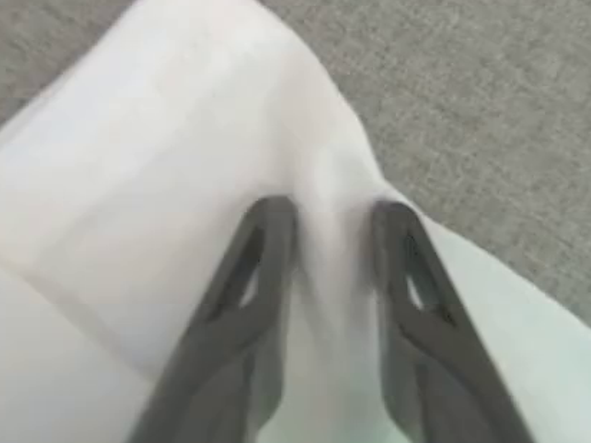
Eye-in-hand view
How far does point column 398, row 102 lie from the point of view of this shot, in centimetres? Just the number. 10.1
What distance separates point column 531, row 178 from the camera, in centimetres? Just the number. 10.1
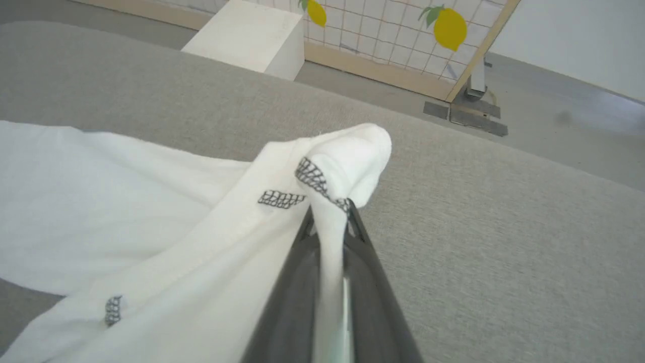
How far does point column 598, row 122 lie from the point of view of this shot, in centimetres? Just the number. 76.3
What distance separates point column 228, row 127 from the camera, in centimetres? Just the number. 21.5
